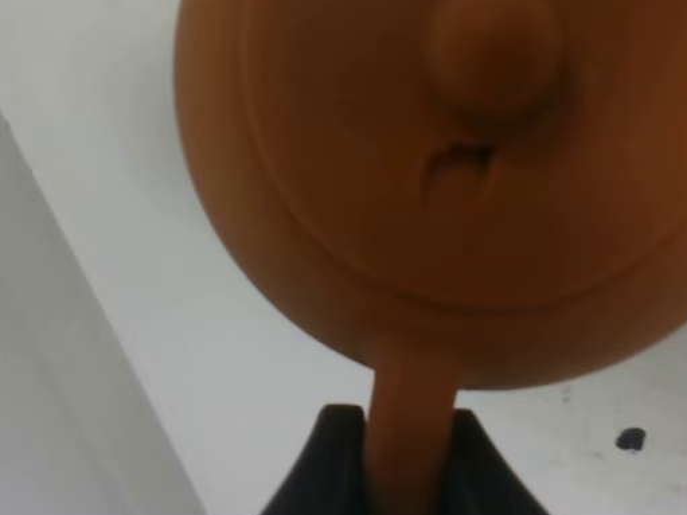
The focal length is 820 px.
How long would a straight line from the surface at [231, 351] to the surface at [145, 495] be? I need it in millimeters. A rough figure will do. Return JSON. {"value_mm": 126}
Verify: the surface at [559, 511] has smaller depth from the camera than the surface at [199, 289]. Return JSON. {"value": true}
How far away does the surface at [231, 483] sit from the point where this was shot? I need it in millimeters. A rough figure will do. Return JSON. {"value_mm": 395}
